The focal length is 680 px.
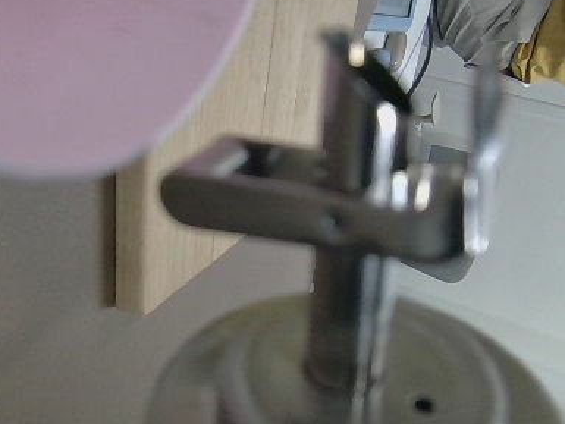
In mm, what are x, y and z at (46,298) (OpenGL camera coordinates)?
(-96, -35, -270)

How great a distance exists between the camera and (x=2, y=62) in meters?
0.089

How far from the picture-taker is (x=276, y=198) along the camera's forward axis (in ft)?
0.462

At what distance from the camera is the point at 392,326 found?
19.0 centimetres

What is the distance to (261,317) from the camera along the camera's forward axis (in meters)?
0.189

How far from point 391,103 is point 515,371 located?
9.2 cm

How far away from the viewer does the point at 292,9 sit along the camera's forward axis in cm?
36.6

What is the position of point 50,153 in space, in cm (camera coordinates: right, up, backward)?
(-2.4, 0.6, -7.0)

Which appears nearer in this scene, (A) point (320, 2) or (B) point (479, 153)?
(B) point (479, 153)

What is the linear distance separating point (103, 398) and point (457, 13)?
120.3cm

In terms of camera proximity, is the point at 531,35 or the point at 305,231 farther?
the point at 531,35

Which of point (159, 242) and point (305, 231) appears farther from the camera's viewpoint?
point (159, 242)

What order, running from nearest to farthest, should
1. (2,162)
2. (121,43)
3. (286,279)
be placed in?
(2,162), (121,43), (286,279)

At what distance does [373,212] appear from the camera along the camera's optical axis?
5.27 inches

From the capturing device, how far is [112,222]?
29.7 cm

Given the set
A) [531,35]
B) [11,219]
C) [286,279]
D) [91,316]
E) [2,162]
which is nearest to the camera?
[2,162]

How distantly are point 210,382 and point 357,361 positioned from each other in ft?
0.132

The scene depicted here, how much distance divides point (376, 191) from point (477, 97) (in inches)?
2.48

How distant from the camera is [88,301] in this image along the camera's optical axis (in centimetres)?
29.8

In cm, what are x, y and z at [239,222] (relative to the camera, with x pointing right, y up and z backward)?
(-0.9, -0.2, -14.5)

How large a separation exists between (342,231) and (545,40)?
4.466ft

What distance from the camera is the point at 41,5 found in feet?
0.322

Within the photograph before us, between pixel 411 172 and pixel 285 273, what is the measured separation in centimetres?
41.3
